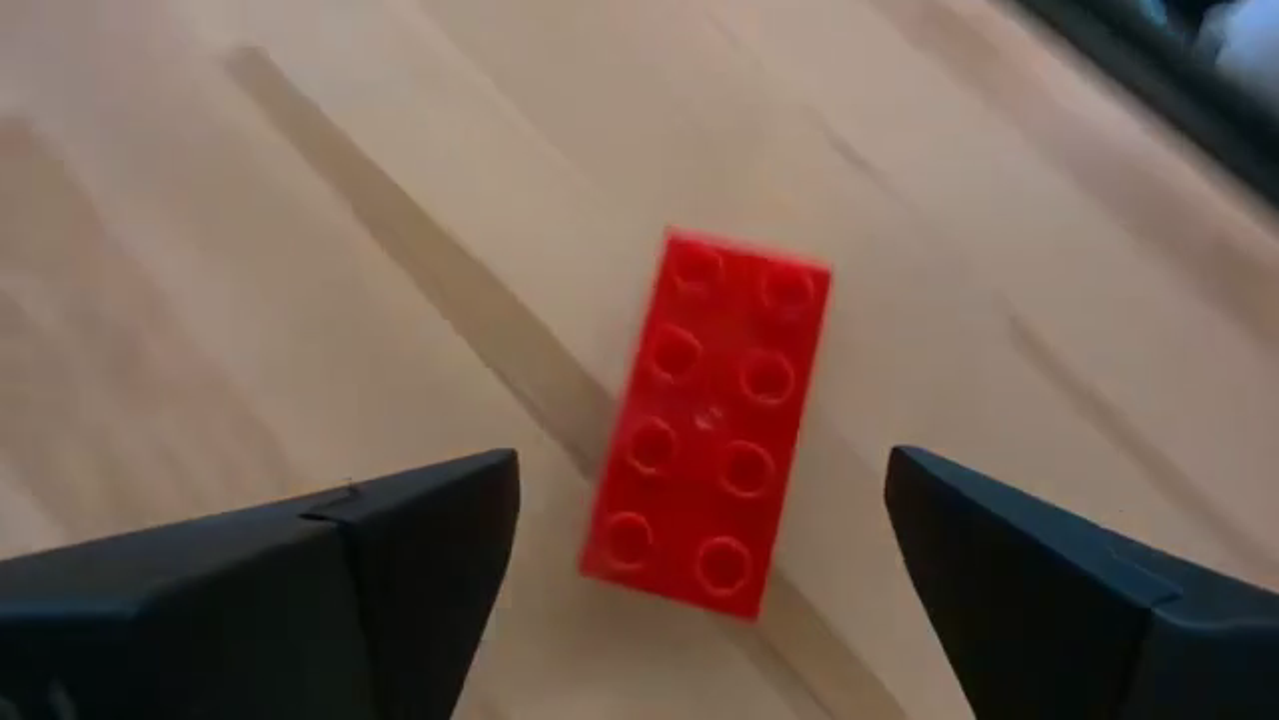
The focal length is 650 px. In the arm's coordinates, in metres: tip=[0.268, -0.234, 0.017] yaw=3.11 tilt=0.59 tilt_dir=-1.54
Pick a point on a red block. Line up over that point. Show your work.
Red block: at (690, 497)
Spot straight below the gripper: (706, 479)
Error right in the image ≈ -0.003 m
Error up in the image ≈ -0.002 m
Image right, in the arm's axes = (cos(yaw), sin(yaw)) = (cos(3.11), sin(3.11)) = (-1.000, 0.032)
Image up, in the arm's axes = (-sin(yaw), cos(yaw)) = (-0.032, -1.000)
Move = error right × image right + error up × image up = -0.003 × (-1.000, 0.032) + (-0.002) × (-0.032, -1.000) = (0.003, 0.002) m
Goal = tip + move = (0.268, -0.234) + (0.003, 0.002) = (0.271, -0.232) m
Distance to move = √(0.003² + 0.002²) = 0.004 m
Already lined up (within 0.02 m)? 0.004 < 0.02, so yes
